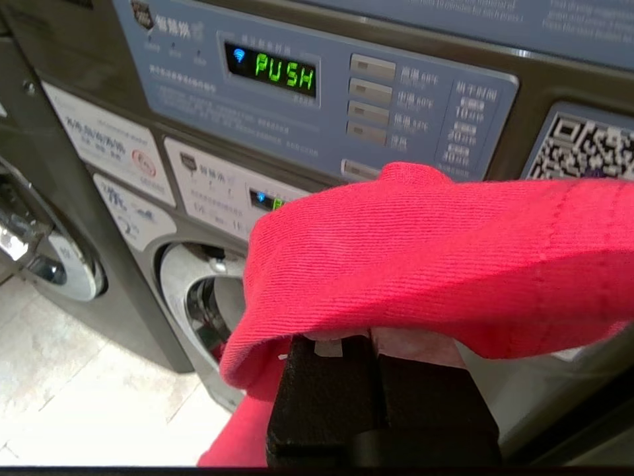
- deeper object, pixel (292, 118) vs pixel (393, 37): pixel (292, 118)
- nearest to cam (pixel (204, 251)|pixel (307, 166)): pixel (307, 166)
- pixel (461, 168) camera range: 27.2 centimetres
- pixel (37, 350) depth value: 131.9 centimetres
